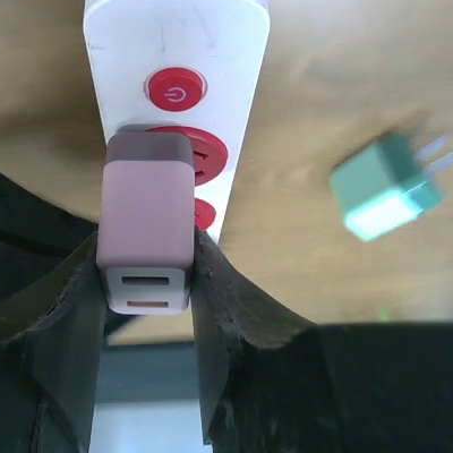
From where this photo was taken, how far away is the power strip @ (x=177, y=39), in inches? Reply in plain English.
Depth: 4.4 inches.
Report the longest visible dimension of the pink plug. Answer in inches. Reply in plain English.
About 2.2 inches.
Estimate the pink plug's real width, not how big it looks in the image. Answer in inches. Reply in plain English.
About 1.0 inches across.
